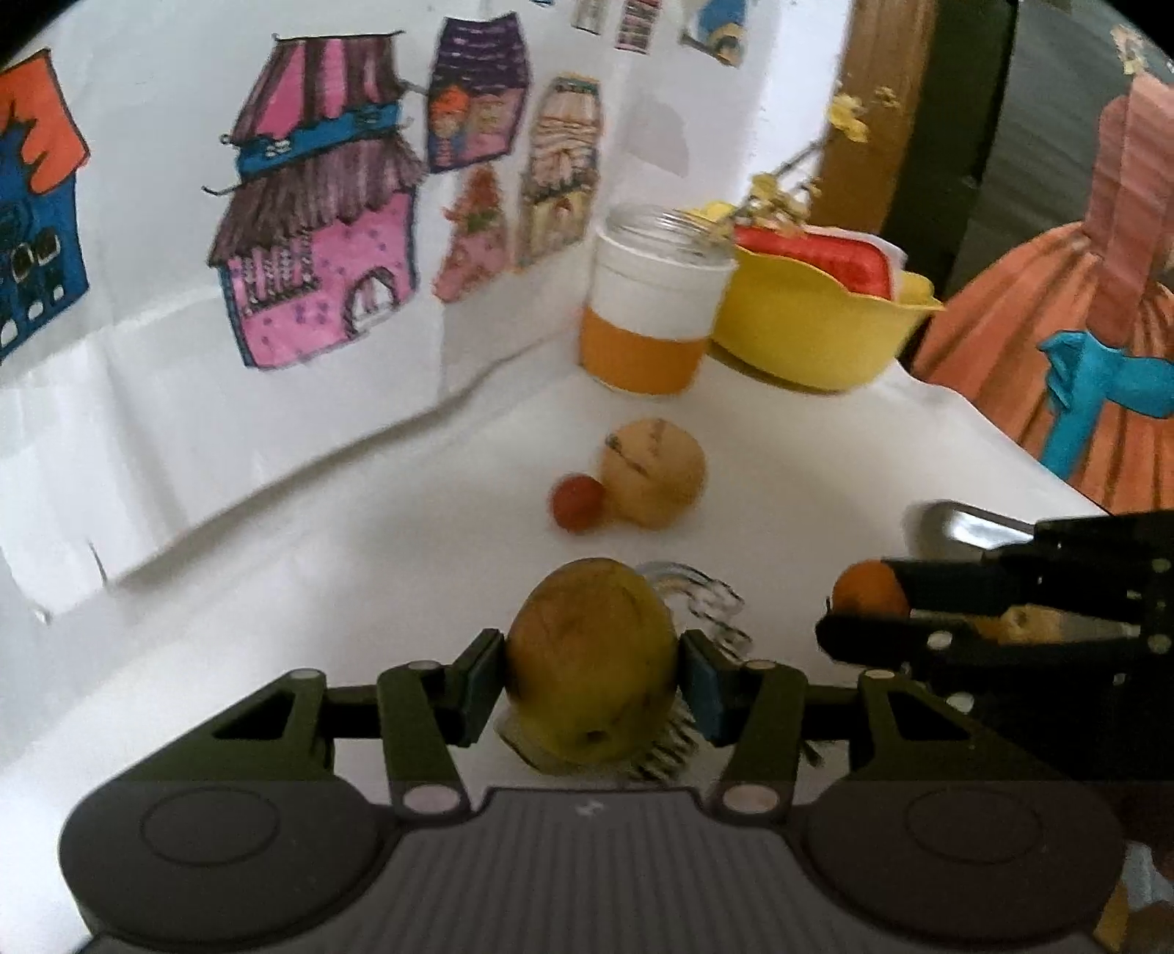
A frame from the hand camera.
Operator: How far into the scene is the yellow-green fruit located at (x=593, y=637), counting from the camera?
Robot: 13.1 cm
Operator: Is the yellow-green fruit located at (x=593, y=637) more than 10 cm in width? (Y/N)
Robot: N
